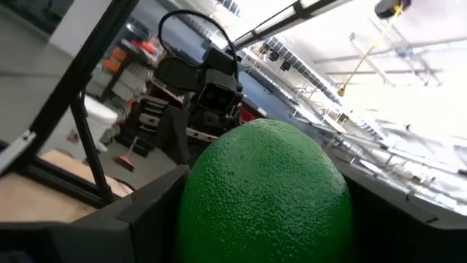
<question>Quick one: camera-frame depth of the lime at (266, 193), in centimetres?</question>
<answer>7.2 centimetres</answer>
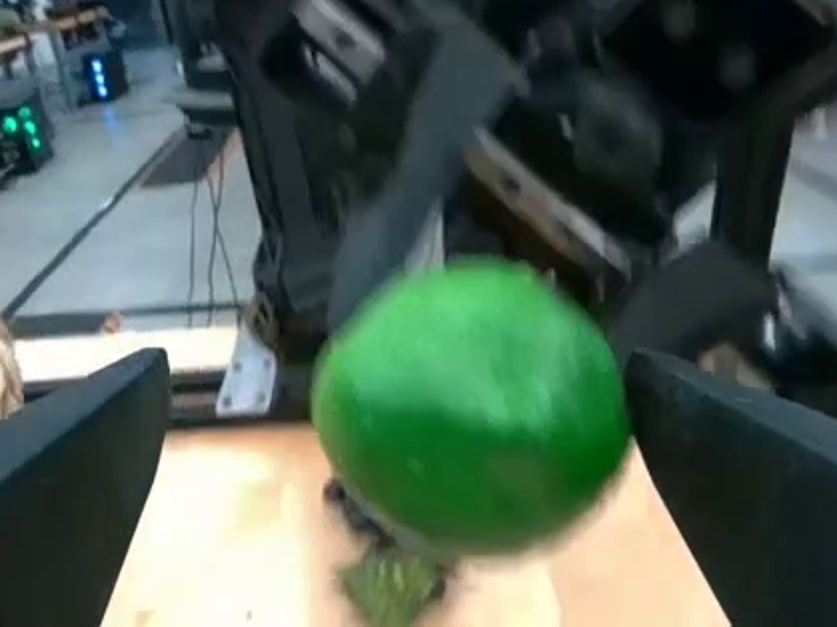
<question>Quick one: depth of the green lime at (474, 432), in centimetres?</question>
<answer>8.9 centimetres</answer>
